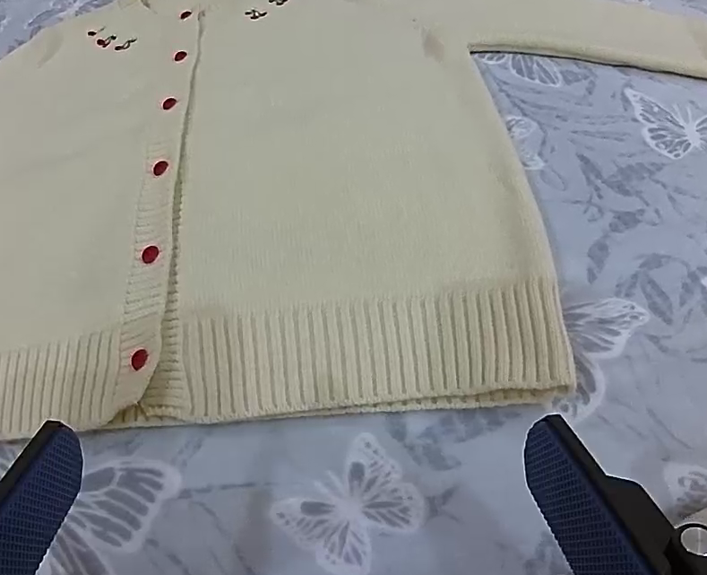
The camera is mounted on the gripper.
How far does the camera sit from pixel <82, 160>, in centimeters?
Around 39.9cm.
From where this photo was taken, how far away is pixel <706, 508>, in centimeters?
The depth is 23.3cm.
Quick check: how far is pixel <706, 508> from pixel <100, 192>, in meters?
Straight line: 0.439m.
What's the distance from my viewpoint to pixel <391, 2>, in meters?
0.518m or so.
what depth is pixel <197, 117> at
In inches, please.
The camera is 16.4in from pixel <197, 117>.
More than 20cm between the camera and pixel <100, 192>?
Yes.
